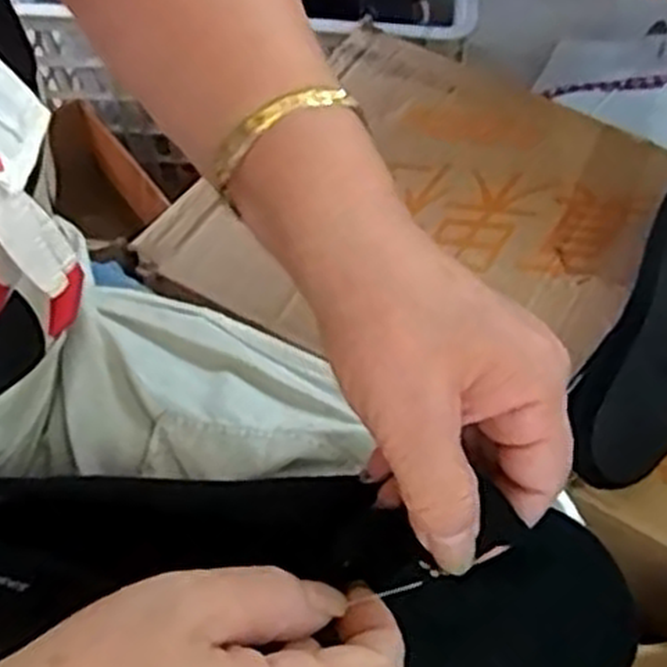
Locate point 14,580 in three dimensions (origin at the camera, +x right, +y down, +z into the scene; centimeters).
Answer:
(-11.1, 8.7, 32.2)

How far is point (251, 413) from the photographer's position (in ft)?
1.325

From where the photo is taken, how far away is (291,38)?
321 millimetres

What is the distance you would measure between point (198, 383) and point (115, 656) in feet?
0.637

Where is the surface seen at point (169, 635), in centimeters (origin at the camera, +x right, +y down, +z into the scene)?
(-4.5, 8.4, 25.1)

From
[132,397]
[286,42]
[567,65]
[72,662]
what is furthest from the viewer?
[567,65]

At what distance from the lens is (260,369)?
435 millimetres

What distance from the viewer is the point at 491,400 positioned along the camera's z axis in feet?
0.929

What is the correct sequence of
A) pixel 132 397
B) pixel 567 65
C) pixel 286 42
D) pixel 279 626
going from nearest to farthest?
pixel 279 626 < pixel 286 42 < pixel 132 397 < pixel 567 65

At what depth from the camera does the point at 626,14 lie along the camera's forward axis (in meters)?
1.172

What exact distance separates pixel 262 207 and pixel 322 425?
0.381ft

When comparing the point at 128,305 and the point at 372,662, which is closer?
the point at 372,662

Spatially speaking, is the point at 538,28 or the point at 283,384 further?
the point at 538,28

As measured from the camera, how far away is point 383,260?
0.928 feet

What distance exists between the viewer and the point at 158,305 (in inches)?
18.24

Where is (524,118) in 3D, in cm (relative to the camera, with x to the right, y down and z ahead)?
(15.8, -17.7, 75.4)

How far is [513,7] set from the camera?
4.187ft

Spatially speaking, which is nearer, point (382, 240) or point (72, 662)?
point (72, 662)

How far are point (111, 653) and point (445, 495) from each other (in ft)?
0.348

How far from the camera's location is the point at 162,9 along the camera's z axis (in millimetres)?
322

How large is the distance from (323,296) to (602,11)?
3.488 feet

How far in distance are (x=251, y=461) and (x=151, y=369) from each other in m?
0.086

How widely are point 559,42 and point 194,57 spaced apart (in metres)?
1.012
